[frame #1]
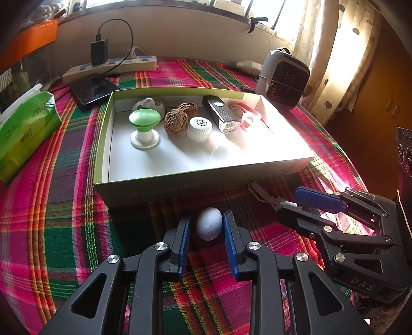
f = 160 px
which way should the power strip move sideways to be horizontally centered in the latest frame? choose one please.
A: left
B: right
B
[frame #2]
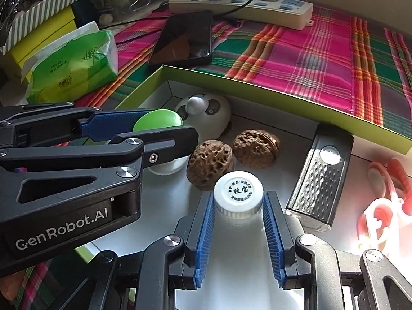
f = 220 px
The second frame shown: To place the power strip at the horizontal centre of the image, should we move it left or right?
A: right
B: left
B
